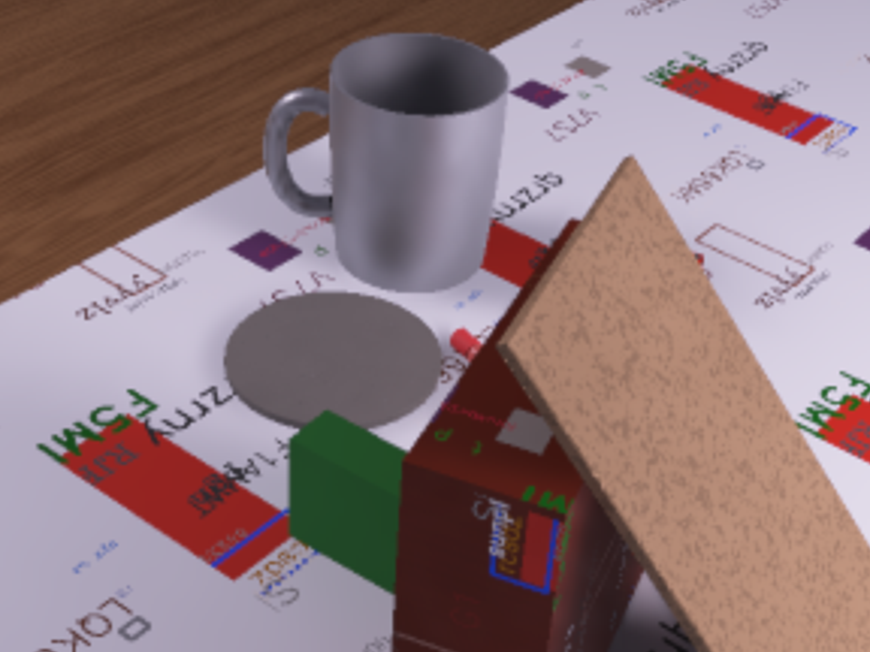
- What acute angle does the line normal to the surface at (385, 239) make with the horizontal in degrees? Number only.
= 4
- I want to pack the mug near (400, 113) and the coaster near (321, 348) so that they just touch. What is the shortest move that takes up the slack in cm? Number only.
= 1
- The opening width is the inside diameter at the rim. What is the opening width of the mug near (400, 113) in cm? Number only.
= 7
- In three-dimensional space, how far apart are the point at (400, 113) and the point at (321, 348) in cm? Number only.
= 10
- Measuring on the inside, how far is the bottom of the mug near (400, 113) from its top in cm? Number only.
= 9
